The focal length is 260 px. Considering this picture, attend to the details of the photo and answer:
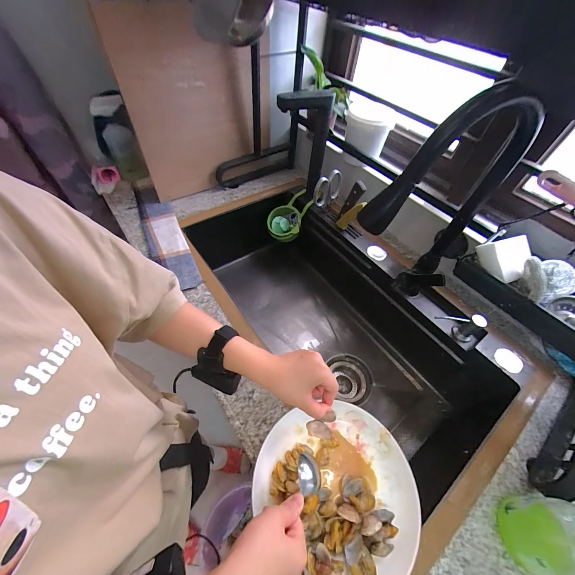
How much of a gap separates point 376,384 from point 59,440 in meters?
0.66

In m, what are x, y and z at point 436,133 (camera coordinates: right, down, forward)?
(0.177, -0.183, 0.311)

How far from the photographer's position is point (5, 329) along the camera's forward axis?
0.17 metres

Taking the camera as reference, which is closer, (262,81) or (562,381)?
(562,381)

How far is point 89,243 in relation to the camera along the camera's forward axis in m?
0.25

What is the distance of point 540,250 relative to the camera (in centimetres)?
46.8

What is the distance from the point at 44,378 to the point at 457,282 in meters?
0.73

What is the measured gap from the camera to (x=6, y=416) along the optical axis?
0.16 meters

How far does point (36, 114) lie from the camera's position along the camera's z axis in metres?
0.59

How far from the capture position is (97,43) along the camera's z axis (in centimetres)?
51.6

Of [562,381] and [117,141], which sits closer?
[562,381]

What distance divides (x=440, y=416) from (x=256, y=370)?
529mm

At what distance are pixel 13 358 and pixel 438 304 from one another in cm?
70.0

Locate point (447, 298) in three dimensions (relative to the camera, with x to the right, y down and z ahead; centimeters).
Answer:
(37.4, 2.5, 61.0)

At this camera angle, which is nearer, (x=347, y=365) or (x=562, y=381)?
(x=562, y=381)

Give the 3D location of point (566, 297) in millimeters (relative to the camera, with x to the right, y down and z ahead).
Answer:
(433, 16, 406)

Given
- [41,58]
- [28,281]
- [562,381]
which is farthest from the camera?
[41,58]

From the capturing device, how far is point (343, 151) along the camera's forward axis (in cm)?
69.8

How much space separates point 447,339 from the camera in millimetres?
595

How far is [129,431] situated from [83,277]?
147mm

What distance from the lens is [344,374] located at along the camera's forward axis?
733 millimetres

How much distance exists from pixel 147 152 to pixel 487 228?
31.71 inches

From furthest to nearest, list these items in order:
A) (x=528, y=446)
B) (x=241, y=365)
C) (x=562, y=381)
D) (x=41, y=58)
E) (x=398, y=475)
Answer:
(x=41, y=58) → (x=562, y=381) → (x=528, y=446) → (x=398, y=475) → (x=241, y=365)
